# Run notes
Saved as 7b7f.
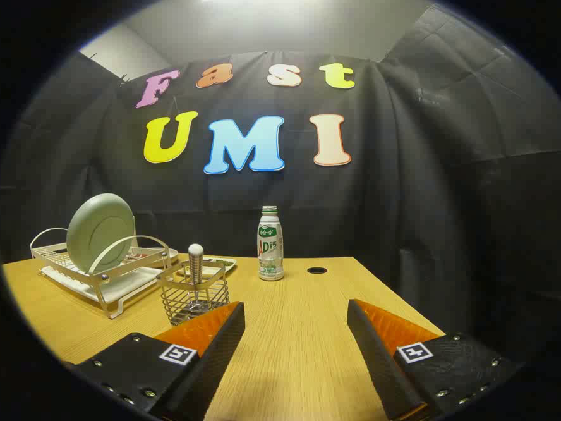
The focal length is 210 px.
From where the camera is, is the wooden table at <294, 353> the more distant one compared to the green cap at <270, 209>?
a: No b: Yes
a
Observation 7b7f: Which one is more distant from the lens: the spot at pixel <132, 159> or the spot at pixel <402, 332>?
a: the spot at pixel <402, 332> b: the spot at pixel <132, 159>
b
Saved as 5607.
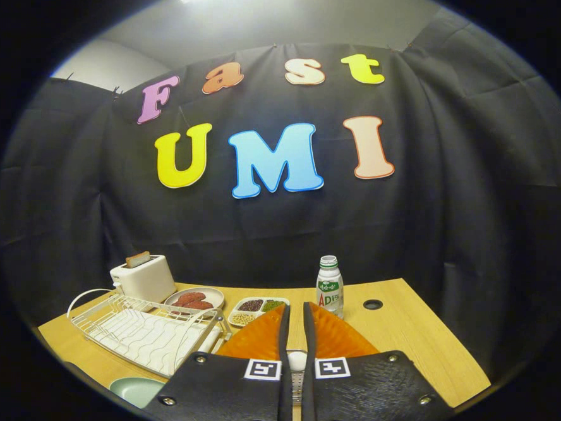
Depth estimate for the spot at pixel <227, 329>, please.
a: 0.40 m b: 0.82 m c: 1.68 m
a
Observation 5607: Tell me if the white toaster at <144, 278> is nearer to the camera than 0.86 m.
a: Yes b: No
a
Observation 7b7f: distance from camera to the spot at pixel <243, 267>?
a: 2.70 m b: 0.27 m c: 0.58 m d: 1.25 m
c
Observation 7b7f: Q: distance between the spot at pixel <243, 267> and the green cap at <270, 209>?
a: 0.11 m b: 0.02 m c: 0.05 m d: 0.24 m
d
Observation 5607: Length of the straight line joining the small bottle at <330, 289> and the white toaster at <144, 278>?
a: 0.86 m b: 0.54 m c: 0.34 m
b
